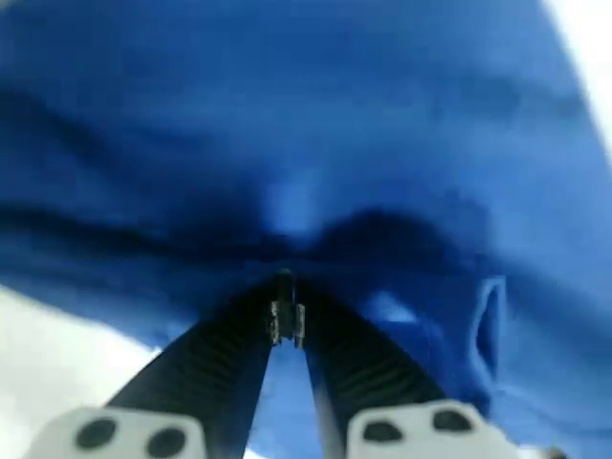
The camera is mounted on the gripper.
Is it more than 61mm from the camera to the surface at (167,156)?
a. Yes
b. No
a. Yes

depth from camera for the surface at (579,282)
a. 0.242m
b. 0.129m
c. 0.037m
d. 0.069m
b. 0.129m

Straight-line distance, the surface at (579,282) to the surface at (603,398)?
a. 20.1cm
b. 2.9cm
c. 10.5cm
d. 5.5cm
d. 5.5cm

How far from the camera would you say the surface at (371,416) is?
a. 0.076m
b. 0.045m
a. 0.076m

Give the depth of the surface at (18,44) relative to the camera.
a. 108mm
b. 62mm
a. 108mm

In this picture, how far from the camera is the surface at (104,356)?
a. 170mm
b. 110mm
a. 170mm

